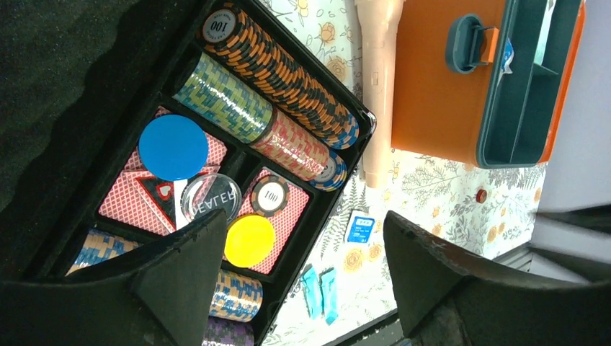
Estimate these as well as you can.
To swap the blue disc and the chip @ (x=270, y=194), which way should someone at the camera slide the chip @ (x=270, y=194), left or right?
left
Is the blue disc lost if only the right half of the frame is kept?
yes
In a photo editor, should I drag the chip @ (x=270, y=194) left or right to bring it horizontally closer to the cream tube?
right
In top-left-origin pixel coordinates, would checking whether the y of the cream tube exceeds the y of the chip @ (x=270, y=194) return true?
no
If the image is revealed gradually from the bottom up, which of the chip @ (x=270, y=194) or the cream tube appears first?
the chip
